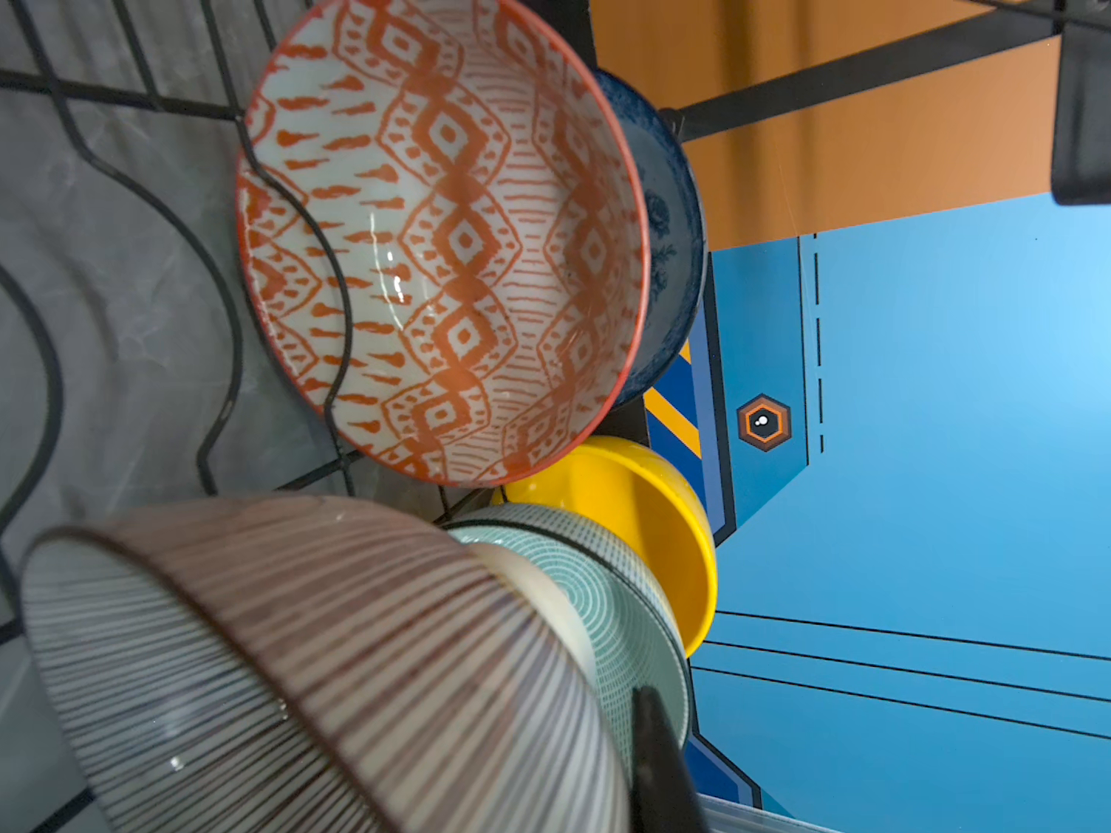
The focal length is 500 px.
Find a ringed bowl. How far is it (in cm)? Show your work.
Position in the image: (607, 614)
Edge pixels: (513, 503), (688, 735)
Size in pixels = √((688 - 513)² + (735 - 503)²) = 291 px
True size ≈ 8.9 cm
Distance from the camera = focal length × true size / size in pixels = 500 × 8.9 / 291 = 15.3 cm
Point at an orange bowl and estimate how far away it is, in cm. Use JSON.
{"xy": [445, 238], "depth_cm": 17.3}
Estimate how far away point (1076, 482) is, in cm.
34.8
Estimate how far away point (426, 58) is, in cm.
13.2
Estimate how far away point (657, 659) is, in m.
0.159
